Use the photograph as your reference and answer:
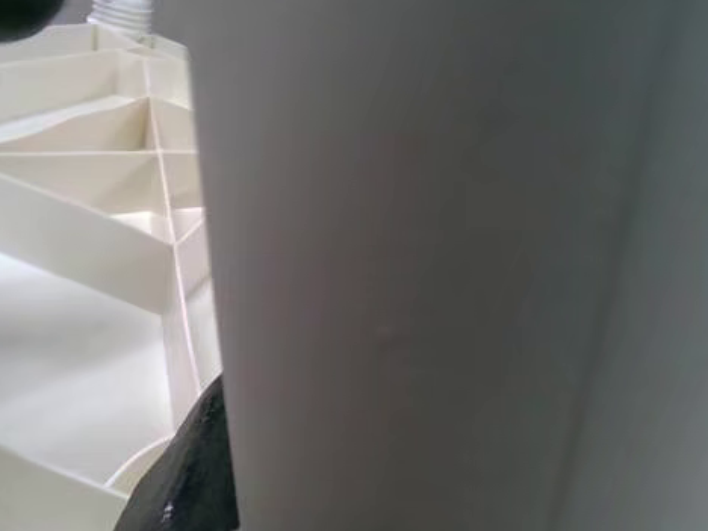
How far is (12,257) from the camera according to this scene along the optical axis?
30.3 cm

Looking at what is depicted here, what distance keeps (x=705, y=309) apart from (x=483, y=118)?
23 millimetres

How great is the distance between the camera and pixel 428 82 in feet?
0.140

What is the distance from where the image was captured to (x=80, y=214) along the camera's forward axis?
0.930ft

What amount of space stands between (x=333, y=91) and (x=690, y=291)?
0.101 ft

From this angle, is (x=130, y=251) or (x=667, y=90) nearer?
(x=667, y=90)

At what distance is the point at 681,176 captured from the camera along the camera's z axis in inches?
1.69

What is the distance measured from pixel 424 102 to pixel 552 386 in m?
0.024

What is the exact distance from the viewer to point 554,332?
47 mm

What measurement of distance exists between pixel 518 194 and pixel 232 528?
4.1 cm

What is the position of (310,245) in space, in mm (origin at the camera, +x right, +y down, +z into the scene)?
(-3, -2, 49)

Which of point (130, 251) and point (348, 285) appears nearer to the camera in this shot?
point (348, 285)

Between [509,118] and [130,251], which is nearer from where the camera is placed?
[509,118]

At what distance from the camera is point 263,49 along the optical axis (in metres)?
0.047

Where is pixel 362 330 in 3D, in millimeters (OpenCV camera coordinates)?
(1, 5, 50)

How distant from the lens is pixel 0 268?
296 mm

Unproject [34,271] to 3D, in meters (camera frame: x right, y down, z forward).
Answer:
(-0.157, 0.003, 0.300)

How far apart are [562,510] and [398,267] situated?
2.6cm

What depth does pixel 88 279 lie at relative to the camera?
29.7 cm

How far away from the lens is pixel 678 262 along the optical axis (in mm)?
45
